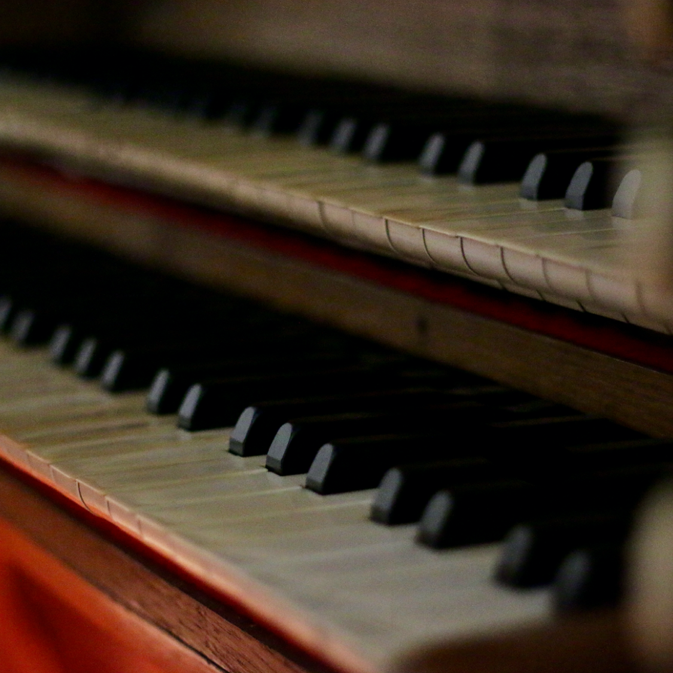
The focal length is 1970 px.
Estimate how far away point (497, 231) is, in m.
0.66
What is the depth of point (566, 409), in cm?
73.1
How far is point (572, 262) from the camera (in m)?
0.61
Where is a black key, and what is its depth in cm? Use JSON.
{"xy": [526, 501], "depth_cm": 59.5}
